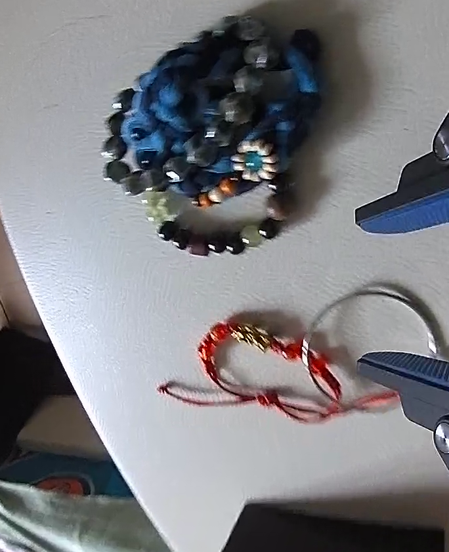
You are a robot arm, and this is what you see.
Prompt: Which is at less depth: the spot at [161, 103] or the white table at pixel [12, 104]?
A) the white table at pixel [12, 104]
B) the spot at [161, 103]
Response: B

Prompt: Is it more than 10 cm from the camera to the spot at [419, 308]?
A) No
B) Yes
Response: B

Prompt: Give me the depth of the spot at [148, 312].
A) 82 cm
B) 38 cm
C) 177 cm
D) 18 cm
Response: D

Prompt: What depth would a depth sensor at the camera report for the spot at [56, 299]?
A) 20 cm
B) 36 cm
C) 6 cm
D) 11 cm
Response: A

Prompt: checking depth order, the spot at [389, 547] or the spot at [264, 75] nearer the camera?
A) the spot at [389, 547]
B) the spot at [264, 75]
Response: B

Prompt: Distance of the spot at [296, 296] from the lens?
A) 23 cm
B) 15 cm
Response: B

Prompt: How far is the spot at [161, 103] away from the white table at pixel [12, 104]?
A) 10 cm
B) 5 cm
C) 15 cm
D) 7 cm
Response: A

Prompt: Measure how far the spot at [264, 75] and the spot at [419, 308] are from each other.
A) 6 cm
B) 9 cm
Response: B

